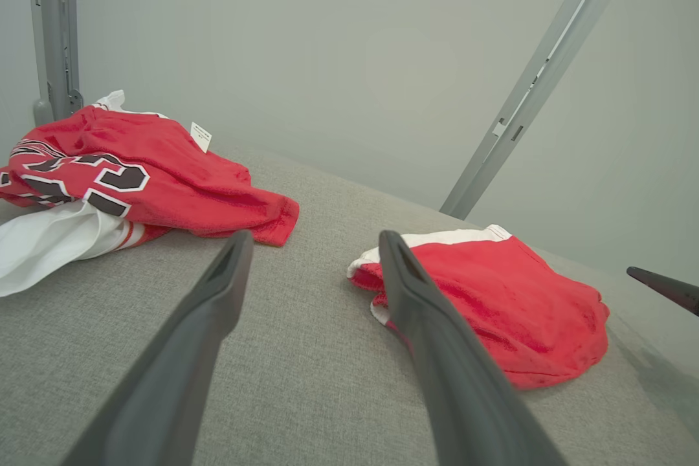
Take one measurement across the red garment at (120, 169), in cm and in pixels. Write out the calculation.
Real span ~ 24.8 cm
Edges: (20, 141), (296, 219)
Span in the image = sqrt((296 - 20)**2 + (219 - 141)**2) = 287 px
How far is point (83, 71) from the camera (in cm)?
74.9
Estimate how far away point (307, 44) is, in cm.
66.5
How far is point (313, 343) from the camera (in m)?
0.225
